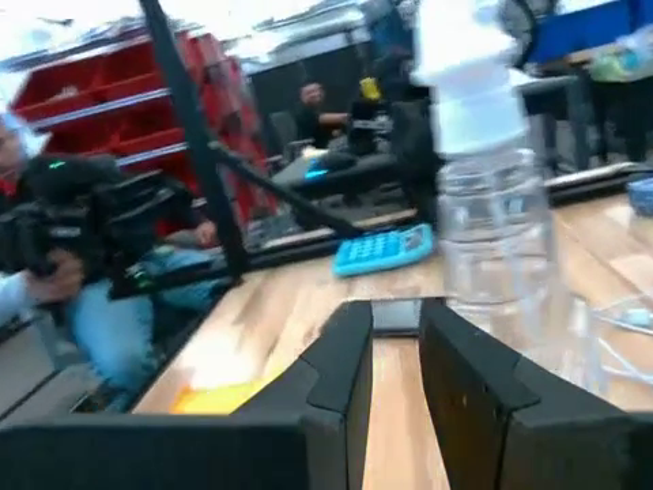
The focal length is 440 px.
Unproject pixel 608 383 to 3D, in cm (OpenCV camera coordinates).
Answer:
(21.3, 10.4, 31.3)

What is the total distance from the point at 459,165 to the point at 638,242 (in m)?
0.457

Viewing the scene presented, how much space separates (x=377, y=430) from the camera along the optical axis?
33.6 cm

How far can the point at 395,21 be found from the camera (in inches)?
23.78

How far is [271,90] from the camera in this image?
2758 mm

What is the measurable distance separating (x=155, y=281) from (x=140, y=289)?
0.036m

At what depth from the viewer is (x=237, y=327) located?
0.571 metres

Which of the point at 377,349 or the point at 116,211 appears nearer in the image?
the point at 377,349

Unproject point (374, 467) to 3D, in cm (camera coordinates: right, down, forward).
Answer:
(3.4, 15.6, 30.4)

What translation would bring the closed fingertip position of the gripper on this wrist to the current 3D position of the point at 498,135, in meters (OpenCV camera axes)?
(0.045, -0.059, 0.049)

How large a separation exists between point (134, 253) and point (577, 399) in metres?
0.939

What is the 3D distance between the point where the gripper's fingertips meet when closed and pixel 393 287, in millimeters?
455

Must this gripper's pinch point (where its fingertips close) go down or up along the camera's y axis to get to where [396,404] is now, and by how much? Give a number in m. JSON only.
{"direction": "down", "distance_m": 0.113}

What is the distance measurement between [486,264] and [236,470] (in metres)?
0.144

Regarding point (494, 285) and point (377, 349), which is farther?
point (377, 349)

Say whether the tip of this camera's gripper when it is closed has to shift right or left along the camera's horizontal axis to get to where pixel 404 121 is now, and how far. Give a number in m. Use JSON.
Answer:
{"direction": "right", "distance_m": 0.078}

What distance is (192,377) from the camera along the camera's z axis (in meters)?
0.484

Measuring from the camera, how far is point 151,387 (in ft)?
1.622

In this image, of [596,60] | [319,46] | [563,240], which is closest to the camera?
[563,240]

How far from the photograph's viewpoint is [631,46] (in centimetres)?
221.0

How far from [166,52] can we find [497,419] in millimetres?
778

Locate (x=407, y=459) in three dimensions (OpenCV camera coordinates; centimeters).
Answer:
(5.7, 15.1, 30.3)

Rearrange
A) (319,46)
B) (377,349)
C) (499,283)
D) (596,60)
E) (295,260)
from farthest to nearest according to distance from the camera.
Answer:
(319,46)
(596,60)
(295,260)
(377,349)
(499,283)

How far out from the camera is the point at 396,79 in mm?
581

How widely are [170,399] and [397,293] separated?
279 millimetres

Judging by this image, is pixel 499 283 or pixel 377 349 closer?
pixel 499 283

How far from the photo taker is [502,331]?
163mm
